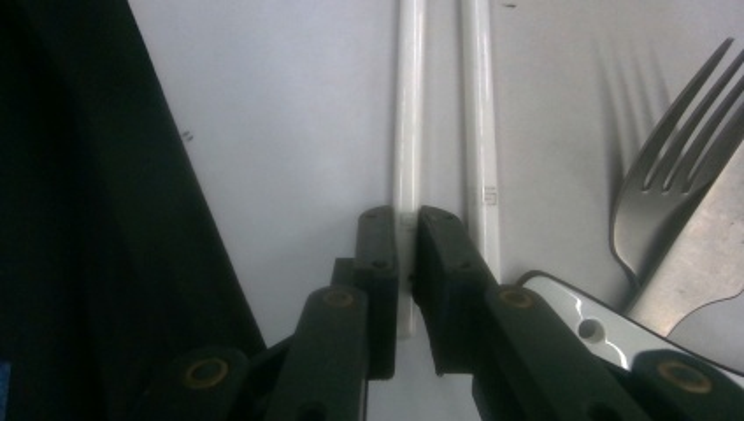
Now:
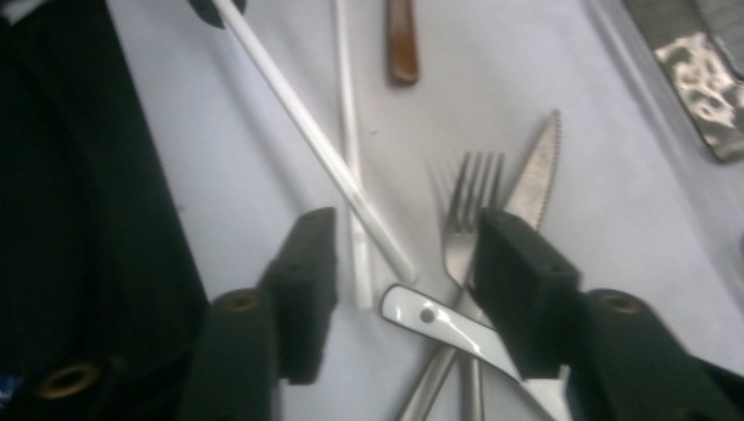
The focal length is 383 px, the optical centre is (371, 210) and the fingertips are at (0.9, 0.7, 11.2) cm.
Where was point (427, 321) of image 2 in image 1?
[589, 339]
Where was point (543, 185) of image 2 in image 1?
out of view
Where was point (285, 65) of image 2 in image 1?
out of view
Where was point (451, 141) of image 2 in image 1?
[649, 24]
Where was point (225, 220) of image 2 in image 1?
[260, 157]
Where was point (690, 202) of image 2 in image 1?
out of view
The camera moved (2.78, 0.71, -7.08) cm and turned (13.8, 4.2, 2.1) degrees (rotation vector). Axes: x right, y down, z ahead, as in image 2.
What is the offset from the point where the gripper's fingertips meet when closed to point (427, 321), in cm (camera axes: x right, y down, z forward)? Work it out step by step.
Same point in image 1: (589, 339)
Lens distortion: small
Without the rotation = (589, 339) rotated by (-13.8, -4.2, -2.1) degrees = (582, 436)
Parallax in x = 582 − 427 = 155 px
Pixels from centre = 582 − 371 = 211 px
Depth = (focal length × move right − pixels from centre × move ahead) / parallax = (383 × 2.78 − 211 × (-7.08)) / 155 = (1064.74 − (-1493.88)) / 155 = 2558.62 / 155 = 16.5 cm
Right of the camera = (x − centre x) × depth / focal length = (427 − 371) × 16.5 / 383 = 2.4 cm
Down from the camera = (y − centre y) × depth / focal length = (321 − 210) × 16.5 / 383 = 4.8 cm
From the fingertips = (right, down, depth) − fingertips = (2.4, 4.8, 16.5) − (0.9, 0.7, 11.2) = (1.5, 4.1, 5.3) cm
Between the fingers? no
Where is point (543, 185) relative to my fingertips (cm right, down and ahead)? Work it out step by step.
Same point in image 1: out of view, so can't triangulate
Depth ≈ 18.4 cm
Right of the camera = (x − centre x) × depth / focal length = (543 − 371) × 18.4 / 383 = 8.3 cm
Down from the camera = (y − centre y) × depth / focal length = (185 − 210) × 18.4 / 383 = -1.2 cm
From the fingertips = (right, down, depth) − fingertips = (8.3, -1.2, 18.4) − (0.9, 0.7, 11.2) = (7.4, -1.9, 7.2) cm
Between the fingers? no
